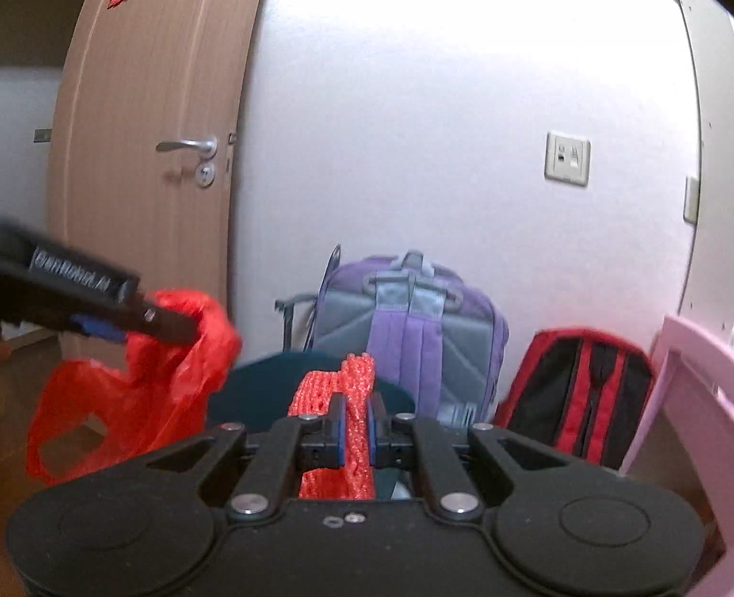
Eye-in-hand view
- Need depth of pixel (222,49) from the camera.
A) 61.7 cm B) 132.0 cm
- A)
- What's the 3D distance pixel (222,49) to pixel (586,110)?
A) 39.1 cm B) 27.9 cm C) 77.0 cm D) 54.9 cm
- C)
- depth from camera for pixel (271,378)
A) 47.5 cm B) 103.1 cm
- A)
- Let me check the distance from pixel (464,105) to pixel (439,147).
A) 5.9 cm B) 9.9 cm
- B)
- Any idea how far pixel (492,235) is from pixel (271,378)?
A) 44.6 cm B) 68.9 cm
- A)
